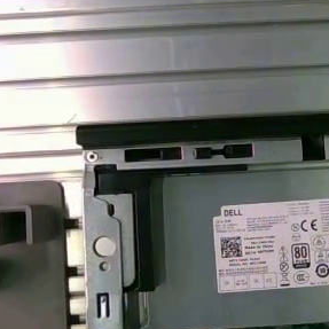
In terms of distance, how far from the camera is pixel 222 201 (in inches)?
8.65

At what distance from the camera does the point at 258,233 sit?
0.22 meters

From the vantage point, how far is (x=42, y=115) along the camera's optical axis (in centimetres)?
39.7

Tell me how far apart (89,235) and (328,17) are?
0.29m

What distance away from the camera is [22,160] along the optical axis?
1.299 feet

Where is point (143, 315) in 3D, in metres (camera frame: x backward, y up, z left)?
(-0.220, -0.073, 0.010)

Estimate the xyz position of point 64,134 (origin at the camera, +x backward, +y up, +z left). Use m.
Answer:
(-0.394, 0.025, 0.083)

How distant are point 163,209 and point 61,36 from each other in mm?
237

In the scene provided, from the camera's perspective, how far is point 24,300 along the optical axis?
38.1 cm

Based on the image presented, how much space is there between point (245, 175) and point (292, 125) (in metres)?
0.03

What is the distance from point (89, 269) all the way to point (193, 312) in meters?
0.05

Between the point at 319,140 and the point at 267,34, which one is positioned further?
the point at 267,34

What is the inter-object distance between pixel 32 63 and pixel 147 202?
0.779ft

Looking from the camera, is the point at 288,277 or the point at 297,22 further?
the point at 297,22

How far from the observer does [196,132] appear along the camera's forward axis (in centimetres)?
21.3

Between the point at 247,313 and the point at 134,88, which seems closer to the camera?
the point at 247,313

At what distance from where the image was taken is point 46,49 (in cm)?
40.1

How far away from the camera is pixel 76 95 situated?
0.40 m

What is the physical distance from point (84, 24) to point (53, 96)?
0.219 feet

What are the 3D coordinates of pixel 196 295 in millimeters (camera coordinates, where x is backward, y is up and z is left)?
(-218, -64, -16)

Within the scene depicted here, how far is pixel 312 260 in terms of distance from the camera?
0.21m
